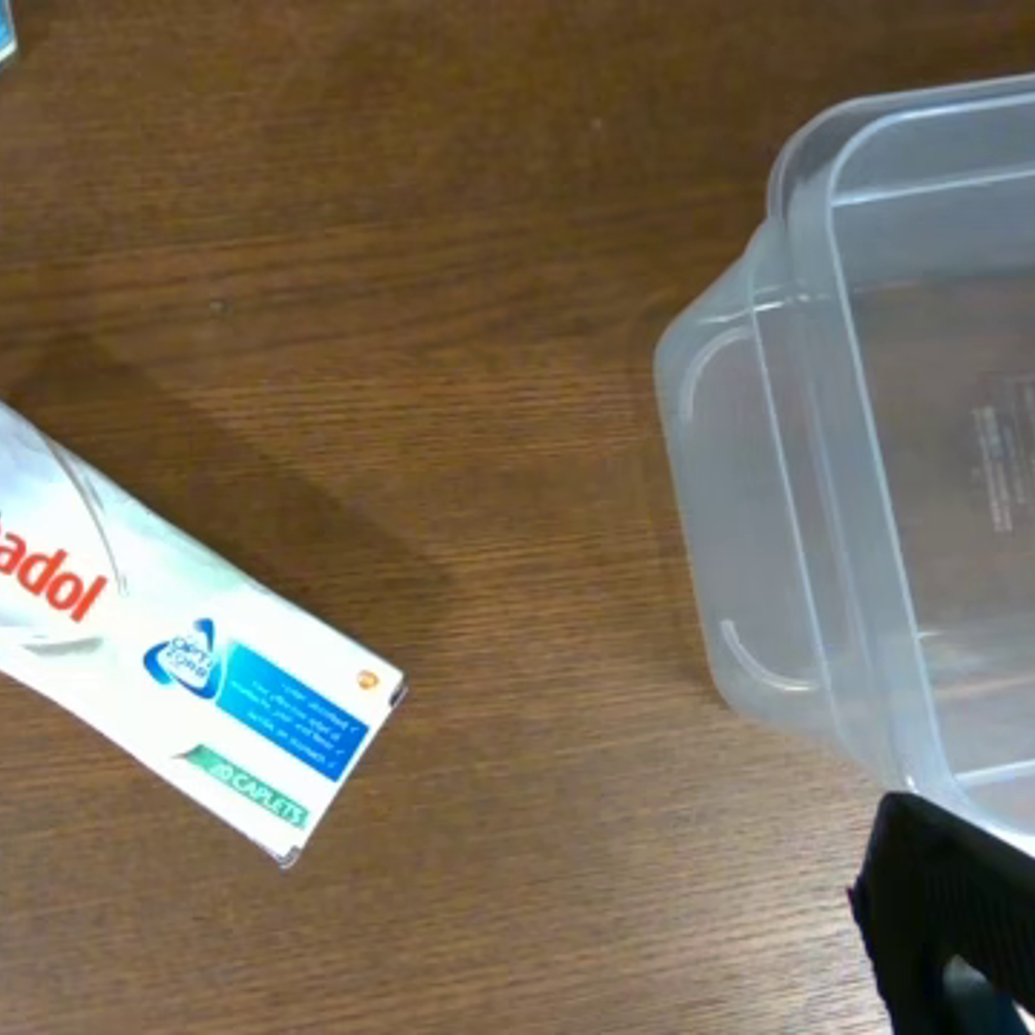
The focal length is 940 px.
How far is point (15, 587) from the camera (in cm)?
20.2
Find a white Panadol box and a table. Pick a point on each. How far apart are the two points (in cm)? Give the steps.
White Panadol box: at (119, 625), depth ≈ 20.3 cm
Table: at (415, 935), depth ≈ 23.4 cm
Gap across the image ≈ 10.4 cm
Depth gap = 23.4 − 20.3 = 3.1 cm
Straight-line distance = √(gap across the image² + depth gap²) = √(10.4² + 3.1²) = 10.9 cm
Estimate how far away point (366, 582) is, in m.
0.24
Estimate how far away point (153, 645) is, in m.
0.20
